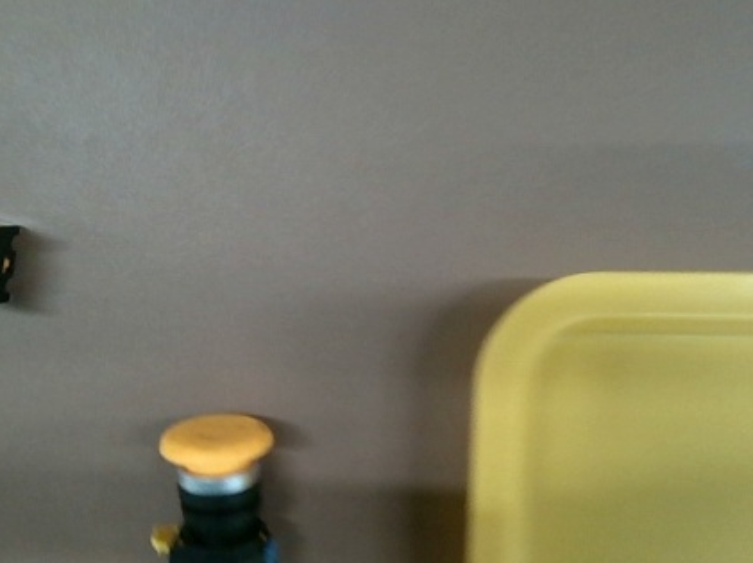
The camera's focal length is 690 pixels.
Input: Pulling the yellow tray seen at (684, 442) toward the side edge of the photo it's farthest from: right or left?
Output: left
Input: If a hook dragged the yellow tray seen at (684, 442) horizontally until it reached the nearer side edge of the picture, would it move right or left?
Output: right
